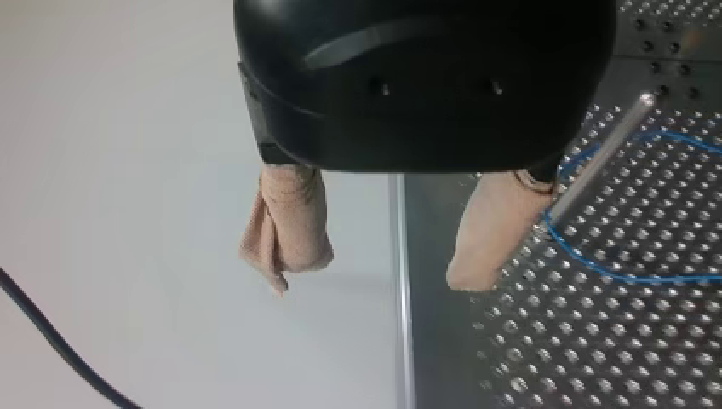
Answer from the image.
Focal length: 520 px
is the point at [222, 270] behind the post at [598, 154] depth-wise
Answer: yes
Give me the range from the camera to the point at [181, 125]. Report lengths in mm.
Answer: The depth is 439 mm.
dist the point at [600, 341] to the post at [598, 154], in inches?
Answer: Looks like 5.5 in.
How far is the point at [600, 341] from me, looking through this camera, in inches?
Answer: The point at [600, 341] sits about 14.8 in away.
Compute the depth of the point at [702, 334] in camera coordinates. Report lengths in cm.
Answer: It's about 38.4 cm away.
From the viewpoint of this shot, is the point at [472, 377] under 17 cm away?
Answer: no
